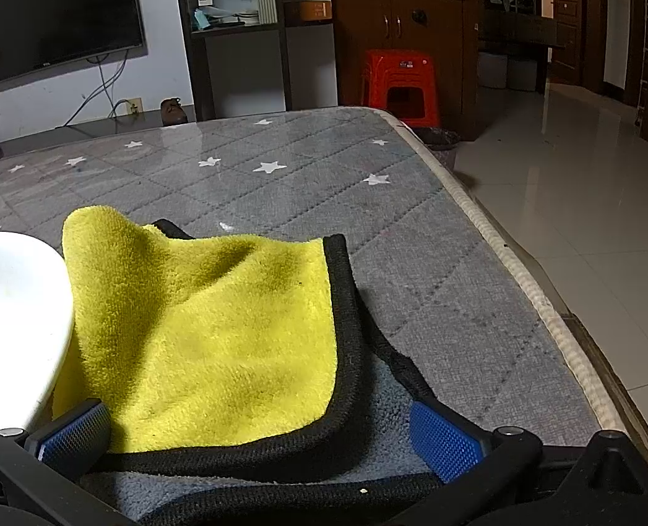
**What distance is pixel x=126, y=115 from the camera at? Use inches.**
81.2 in

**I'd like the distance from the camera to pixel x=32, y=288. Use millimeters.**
164 mm

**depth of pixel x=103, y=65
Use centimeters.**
192.6 cm

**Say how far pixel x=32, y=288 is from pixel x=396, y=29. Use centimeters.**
218.8 cm

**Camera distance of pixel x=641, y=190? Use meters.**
1.941 m

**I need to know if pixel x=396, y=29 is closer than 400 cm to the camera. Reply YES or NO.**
YES

